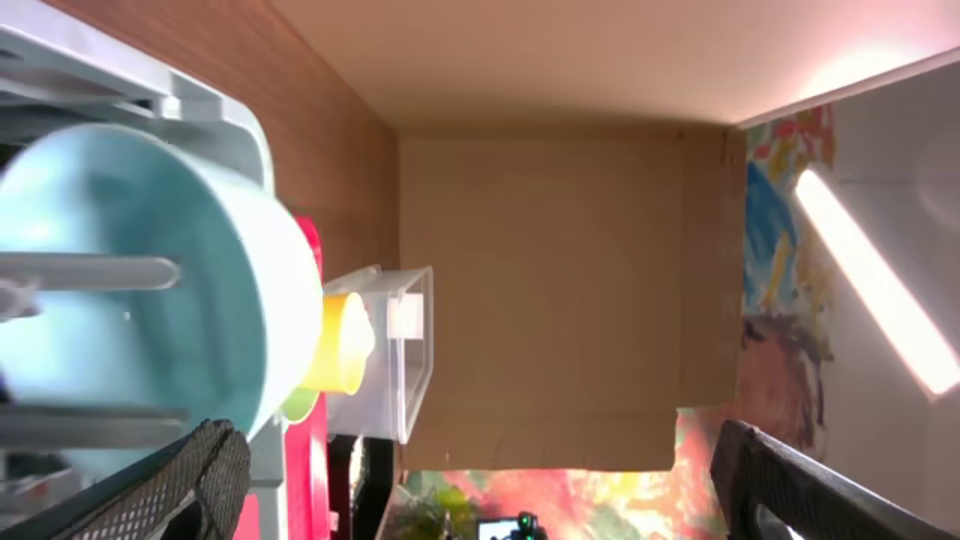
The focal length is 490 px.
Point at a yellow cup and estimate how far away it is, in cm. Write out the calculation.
Location: (348, 339)
Opposite edges: (330, 390), (356, 295)
Span in pixels = √((356 − 330)² + (390 − 295)²) = 98 px
True span ≈ 7.0 cm
Depth = focal length × true span ÷ span in pixels = 490 × 7.0 ÷ 98 = 35.0 cm
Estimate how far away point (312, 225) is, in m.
0.50
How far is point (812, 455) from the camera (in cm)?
253.9
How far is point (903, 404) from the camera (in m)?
2.50
